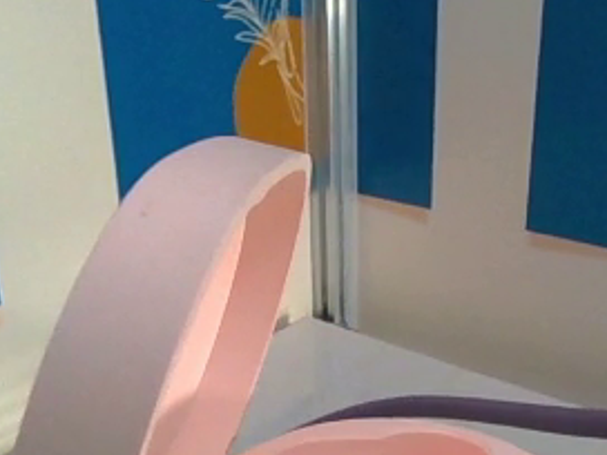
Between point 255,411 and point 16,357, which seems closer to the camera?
point 16,357

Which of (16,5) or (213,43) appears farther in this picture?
(213,43)

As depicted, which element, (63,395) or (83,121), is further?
(83,121)

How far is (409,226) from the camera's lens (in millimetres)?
953

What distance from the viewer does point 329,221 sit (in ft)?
3.262

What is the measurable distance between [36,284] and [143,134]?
0.161 metres

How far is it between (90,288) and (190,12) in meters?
0.778

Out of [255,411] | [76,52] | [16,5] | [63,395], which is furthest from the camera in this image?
[255,411]

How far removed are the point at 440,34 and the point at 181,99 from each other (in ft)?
0.851

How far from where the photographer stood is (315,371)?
861 millimetres

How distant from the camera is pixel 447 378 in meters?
0.833

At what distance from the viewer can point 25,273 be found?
0.731 meters

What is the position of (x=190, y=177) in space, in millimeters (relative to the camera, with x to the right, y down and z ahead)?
(-9, -4, 74)

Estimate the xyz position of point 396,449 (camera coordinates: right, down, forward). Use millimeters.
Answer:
(11, 26, 100)

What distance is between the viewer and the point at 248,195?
73 millimetres

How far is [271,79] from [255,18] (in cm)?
6.3

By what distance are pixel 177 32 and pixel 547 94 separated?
340 mm

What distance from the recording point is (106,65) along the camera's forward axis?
2.479 feet

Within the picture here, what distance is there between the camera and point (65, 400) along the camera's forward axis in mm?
63

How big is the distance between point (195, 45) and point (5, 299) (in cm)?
28.4

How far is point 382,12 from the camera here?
90.7 centimetres

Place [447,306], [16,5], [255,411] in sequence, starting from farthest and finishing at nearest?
[447,306], [255,411], [16,5]

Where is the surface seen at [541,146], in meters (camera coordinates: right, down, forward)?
(0.226, -0.077, 0.826)
